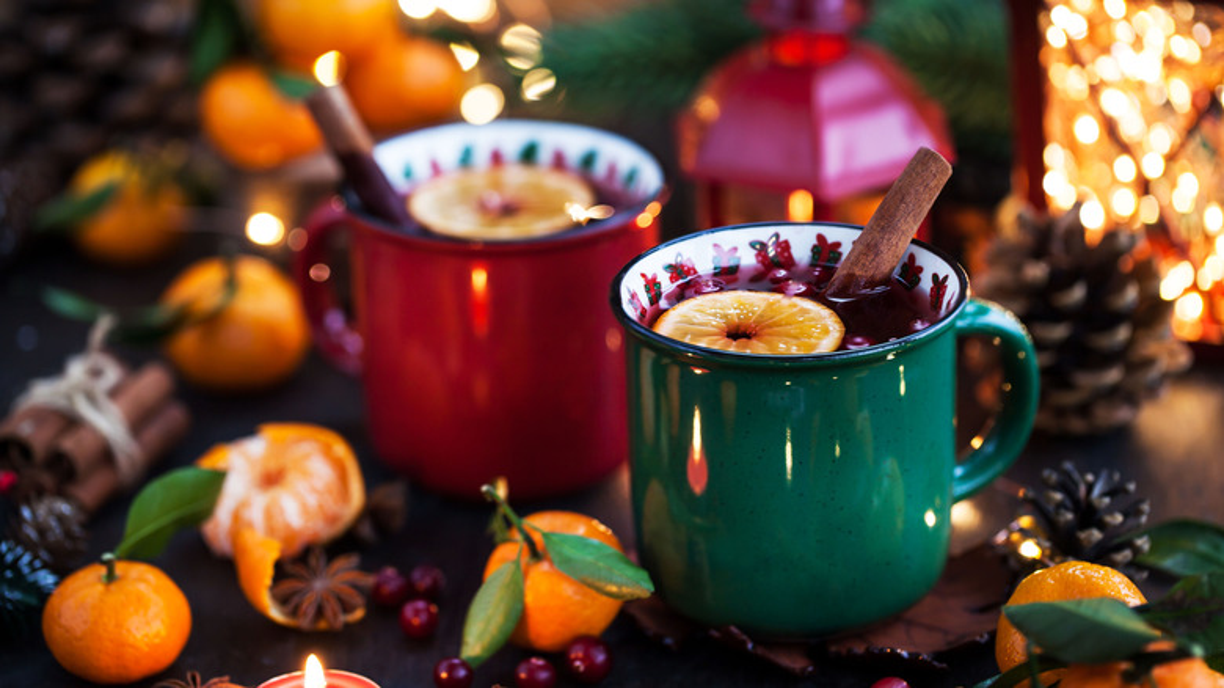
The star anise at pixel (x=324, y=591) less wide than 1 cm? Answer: nope
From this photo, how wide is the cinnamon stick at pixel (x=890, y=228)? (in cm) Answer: 1.1 cm
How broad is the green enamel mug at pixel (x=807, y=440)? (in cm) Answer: 10.1 cm
